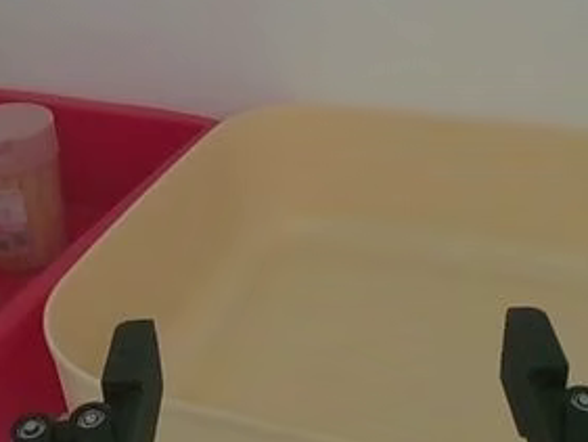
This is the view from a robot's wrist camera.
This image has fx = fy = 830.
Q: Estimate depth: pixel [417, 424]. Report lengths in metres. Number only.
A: 0.355
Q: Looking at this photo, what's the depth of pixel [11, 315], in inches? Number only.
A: 12.0
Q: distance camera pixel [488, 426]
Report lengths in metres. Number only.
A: 0.353
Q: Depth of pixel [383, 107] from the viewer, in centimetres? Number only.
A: 45.6
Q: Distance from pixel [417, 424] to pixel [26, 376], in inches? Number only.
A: 6.3
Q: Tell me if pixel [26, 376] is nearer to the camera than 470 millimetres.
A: Yes
